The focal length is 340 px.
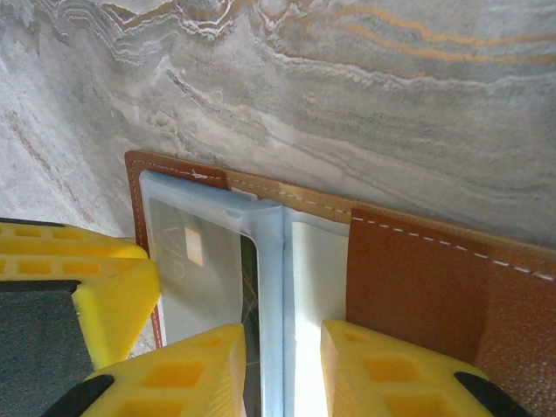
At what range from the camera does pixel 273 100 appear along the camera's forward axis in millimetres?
87

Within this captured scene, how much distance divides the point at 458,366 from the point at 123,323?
0.310 ft

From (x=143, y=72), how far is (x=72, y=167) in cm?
9.8

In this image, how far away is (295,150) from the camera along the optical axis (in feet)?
0.29

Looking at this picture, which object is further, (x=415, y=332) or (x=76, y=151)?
(x=76, y=151)

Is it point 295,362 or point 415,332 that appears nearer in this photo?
point 415,332

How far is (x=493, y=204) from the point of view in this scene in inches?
2.44

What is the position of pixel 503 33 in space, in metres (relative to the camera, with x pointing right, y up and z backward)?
(0.036, 0.028, -0.054)

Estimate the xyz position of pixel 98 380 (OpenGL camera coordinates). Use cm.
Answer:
(-3.3, -3.2, -6.3)

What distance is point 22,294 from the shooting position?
8.5 centimetres

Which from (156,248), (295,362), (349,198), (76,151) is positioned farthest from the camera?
(76,151)

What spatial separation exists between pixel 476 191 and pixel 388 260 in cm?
2.3

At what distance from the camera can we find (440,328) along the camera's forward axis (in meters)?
0.07

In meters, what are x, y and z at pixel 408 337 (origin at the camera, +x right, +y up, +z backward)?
(0.030, -0.029, -0.077)

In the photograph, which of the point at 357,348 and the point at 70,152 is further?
the point at 70,152

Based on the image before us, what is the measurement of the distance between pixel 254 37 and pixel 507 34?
55mm

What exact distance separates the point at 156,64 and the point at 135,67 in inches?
0.54

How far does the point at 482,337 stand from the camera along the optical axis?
0.07 m

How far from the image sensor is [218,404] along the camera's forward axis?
0.06 meters

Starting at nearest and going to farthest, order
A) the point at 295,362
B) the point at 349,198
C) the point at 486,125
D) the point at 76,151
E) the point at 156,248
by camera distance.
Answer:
the point at 486,125 < the point at 349,198 < the point at 295,362 < the point at 156,248 < the point at 76,151

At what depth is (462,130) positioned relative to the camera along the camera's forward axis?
62 mm

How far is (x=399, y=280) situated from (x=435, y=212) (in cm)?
1.7

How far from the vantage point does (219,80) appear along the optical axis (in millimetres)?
97
